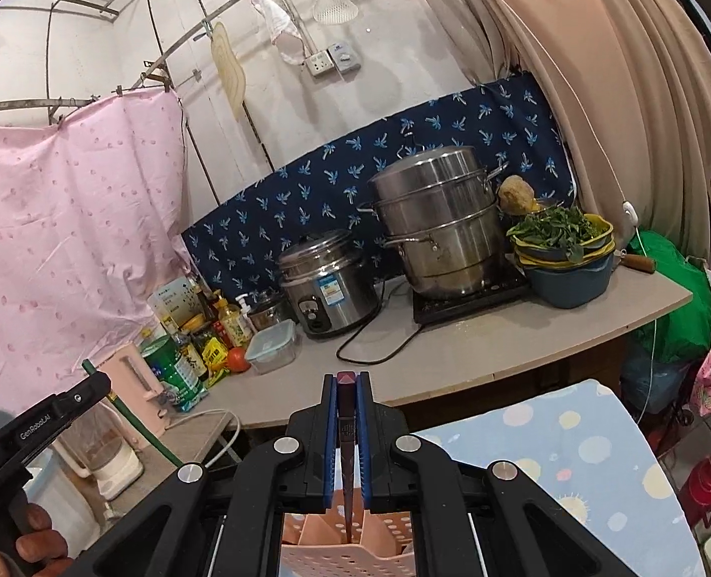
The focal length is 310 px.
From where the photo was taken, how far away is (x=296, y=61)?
761 millimetres

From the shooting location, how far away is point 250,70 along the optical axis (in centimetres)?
97.1

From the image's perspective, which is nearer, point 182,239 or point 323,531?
point 323,531

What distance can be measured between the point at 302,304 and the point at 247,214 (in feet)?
1.56

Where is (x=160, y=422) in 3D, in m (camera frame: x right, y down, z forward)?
(-0.500, 0.337, 0.629)

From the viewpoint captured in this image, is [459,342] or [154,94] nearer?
[459,342]

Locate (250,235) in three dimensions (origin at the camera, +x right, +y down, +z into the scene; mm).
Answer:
(-391, -203, 1112)

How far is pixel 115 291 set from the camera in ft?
2.66

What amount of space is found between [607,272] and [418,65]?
0.93m

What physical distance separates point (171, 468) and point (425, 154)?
0.84m

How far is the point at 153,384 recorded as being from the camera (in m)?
0.62

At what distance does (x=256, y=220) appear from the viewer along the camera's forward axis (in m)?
1.08

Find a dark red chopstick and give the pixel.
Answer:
[347, 467]

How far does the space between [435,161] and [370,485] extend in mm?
615

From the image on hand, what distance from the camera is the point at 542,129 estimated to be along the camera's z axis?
0.74 metres

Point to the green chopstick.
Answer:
(144,432)

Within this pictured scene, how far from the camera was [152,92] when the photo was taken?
0.89 m

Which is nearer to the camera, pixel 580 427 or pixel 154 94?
pixel 580 427

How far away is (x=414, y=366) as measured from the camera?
0.59 metres
